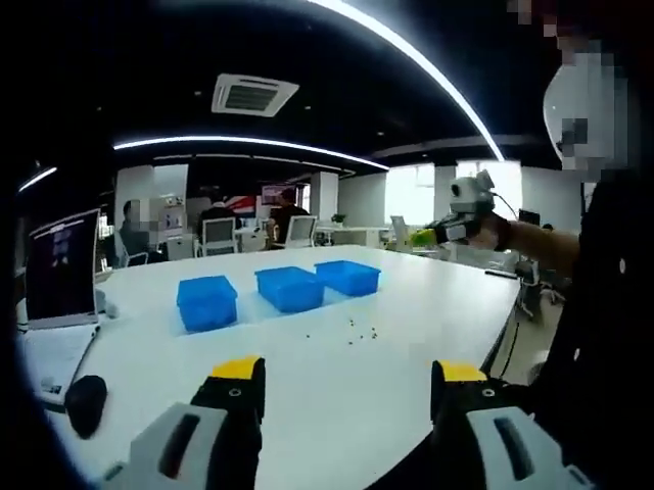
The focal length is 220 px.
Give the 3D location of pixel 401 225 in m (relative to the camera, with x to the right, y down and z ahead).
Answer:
(0.585, -0.391, 2.056)

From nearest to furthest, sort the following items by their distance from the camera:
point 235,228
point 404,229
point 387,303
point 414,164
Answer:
1. point 387,303
2. point 404,229
3. point 235,228
4. point 414,164

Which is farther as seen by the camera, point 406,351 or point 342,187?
point 342,187

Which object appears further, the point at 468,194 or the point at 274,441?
the point at 468,194

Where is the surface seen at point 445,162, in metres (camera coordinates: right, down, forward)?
(2.520, -2.490, 4.416)

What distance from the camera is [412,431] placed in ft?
0.504

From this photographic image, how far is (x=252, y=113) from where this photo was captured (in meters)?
2.159

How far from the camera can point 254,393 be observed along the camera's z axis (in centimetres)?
7.7

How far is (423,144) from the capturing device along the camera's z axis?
3651 millimetres

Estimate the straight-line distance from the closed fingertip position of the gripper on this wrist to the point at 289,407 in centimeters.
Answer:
12.8

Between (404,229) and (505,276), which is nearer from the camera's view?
(505,276)

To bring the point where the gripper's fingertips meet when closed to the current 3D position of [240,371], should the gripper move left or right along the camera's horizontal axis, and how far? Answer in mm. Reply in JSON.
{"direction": "left", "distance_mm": 47}

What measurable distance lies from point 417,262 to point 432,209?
4412mm

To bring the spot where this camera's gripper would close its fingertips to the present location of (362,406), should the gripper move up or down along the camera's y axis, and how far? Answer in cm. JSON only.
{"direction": "down", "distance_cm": 10.0}

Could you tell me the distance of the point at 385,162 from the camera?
15.934ft

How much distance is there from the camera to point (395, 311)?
0.441m

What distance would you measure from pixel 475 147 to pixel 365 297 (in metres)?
4.731

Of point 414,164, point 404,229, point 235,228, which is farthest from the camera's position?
point 414,164

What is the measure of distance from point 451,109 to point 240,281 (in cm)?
334.6

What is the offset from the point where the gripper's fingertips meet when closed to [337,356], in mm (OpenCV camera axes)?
(-3, 79, 160)

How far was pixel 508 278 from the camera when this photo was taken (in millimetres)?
724

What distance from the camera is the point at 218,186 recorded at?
13.984 feet

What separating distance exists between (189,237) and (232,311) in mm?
2960

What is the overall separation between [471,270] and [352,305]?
0.700 m

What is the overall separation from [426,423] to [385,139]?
4.388 m

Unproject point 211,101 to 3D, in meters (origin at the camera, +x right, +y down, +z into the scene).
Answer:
(-1.660, -2.070, 1.750)

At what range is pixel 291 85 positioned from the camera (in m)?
1.652
